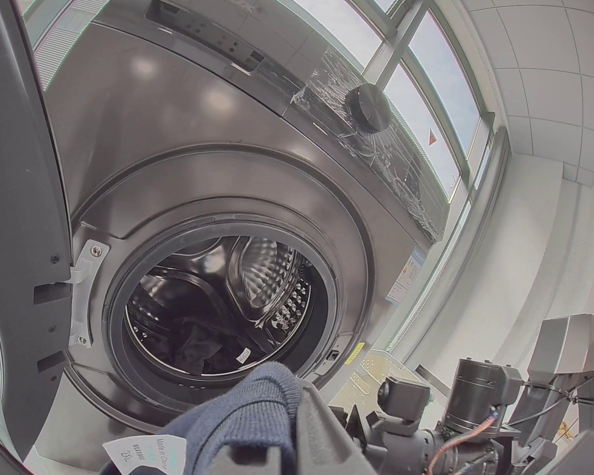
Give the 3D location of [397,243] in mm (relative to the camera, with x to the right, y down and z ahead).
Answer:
(161, 6, 335)

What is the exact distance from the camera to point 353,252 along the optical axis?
0.306 meters

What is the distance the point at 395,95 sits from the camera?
122.2 cm

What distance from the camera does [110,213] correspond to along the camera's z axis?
16.1 cm

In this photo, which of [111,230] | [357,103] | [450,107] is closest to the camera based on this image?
[111,230]

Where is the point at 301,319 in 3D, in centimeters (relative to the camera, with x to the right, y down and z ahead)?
(1.0, 15.1, 38.2)

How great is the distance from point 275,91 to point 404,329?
2244 mm

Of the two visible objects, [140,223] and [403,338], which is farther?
[403,338]

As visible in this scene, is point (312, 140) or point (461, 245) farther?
point (461, 245)

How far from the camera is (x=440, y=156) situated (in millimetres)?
1635

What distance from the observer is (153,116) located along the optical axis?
15.4 cm

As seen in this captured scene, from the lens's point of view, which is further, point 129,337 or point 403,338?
point 403,338

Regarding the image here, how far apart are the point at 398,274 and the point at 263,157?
0.298 m

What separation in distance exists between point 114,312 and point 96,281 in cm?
3.8

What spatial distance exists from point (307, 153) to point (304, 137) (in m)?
0.017

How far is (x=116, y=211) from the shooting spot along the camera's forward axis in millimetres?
164

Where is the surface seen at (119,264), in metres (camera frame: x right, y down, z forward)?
(-0.173, 0.022, 0.173)

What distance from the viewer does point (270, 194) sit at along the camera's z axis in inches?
9.14

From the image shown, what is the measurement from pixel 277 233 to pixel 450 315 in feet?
7.711

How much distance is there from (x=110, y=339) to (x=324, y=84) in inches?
14.23

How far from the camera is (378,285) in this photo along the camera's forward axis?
346 mm

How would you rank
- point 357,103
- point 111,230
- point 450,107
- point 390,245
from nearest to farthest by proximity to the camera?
point 111,230, point 357,103, point 390,245, point 450,107

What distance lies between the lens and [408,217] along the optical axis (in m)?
0.327
